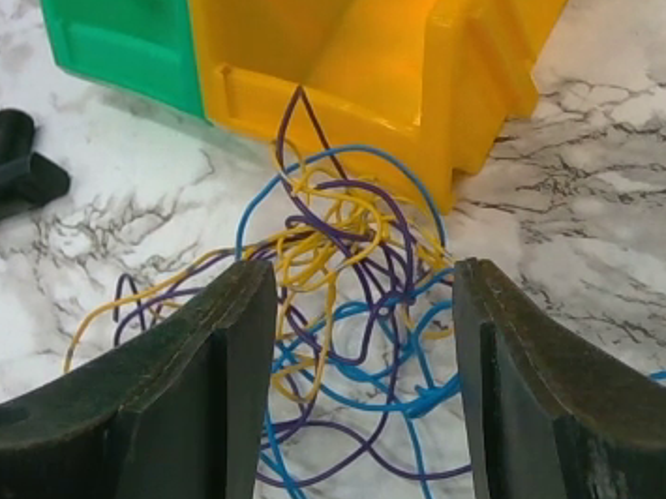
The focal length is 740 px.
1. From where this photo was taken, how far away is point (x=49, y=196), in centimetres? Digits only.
38.2
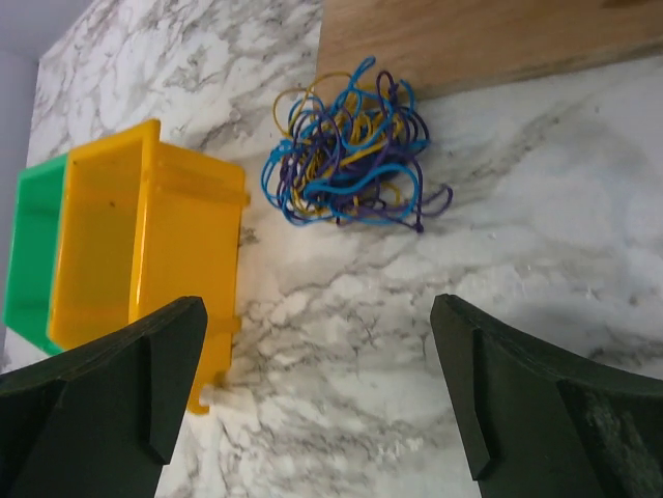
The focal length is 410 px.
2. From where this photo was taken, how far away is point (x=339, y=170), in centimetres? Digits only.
19.6
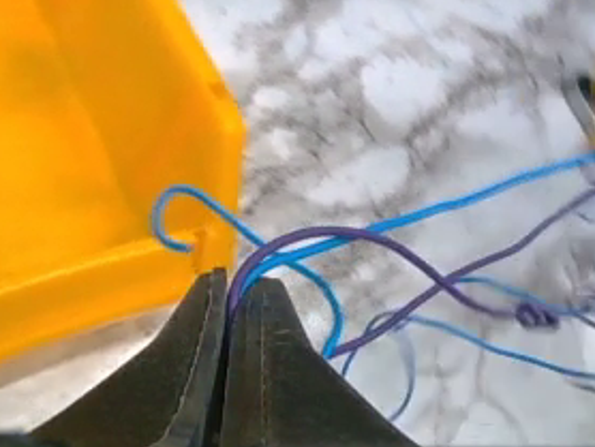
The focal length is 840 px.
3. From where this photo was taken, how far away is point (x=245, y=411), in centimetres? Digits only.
8.7
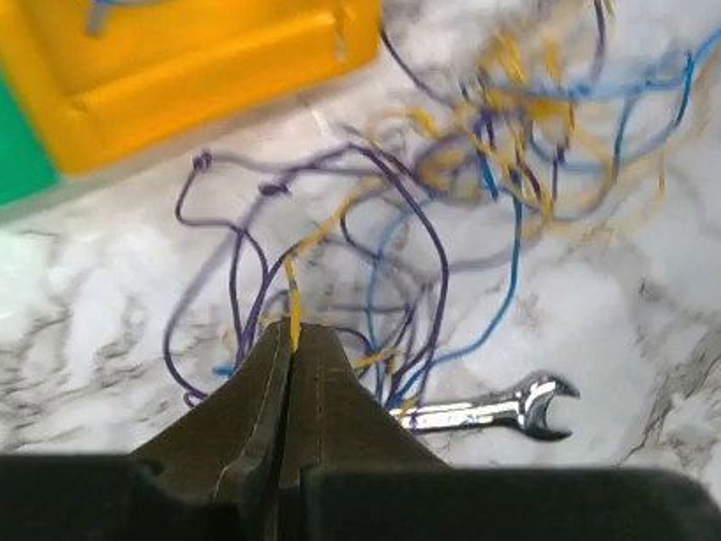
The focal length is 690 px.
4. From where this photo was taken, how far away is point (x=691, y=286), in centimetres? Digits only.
32.0
